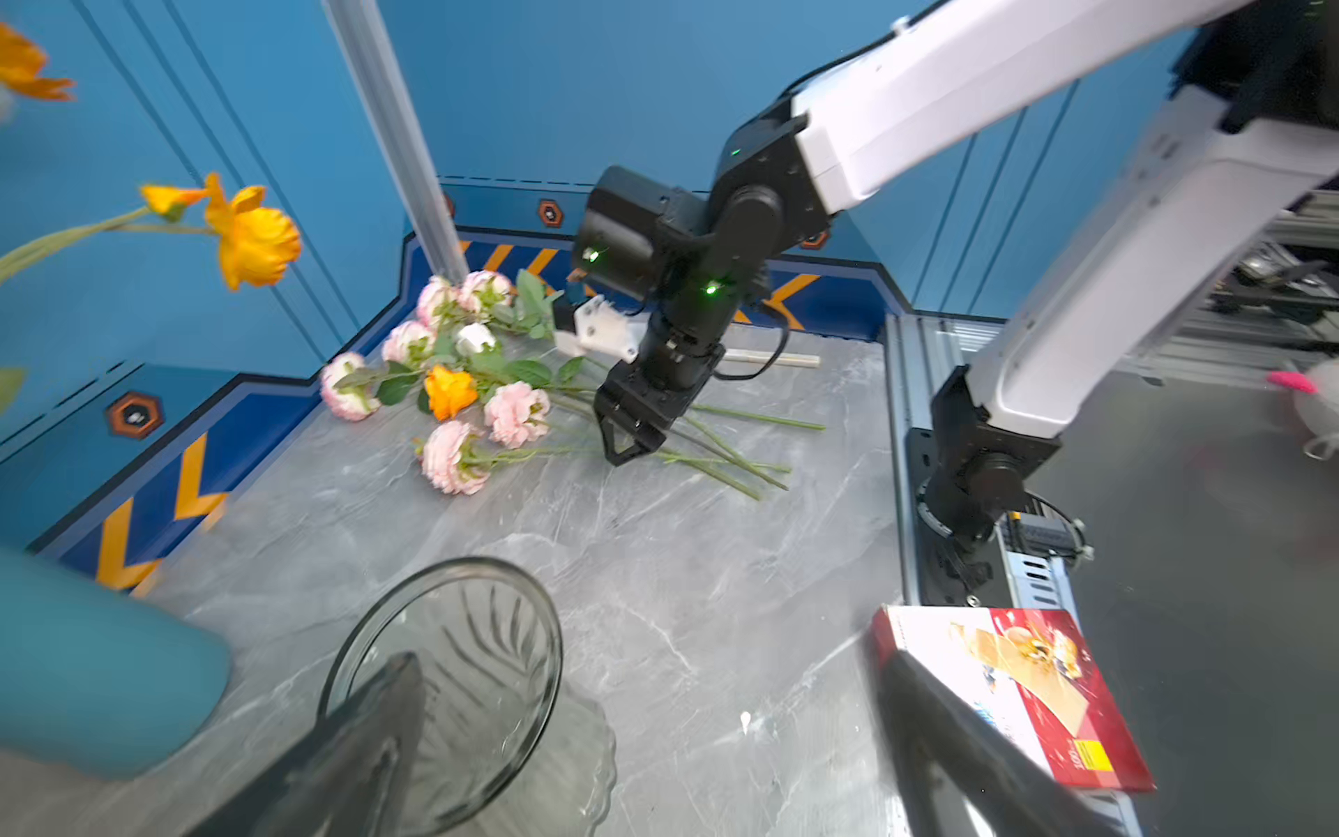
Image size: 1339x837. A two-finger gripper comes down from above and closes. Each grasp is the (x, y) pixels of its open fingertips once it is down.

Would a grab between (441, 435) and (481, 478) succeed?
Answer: Yes

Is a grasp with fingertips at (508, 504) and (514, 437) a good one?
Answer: No

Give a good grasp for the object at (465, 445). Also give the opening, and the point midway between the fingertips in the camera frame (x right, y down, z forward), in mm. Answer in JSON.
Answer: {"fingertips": [[424, 485], [489, 431]], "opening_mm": 85, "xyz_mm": [-211, 49, 510]}

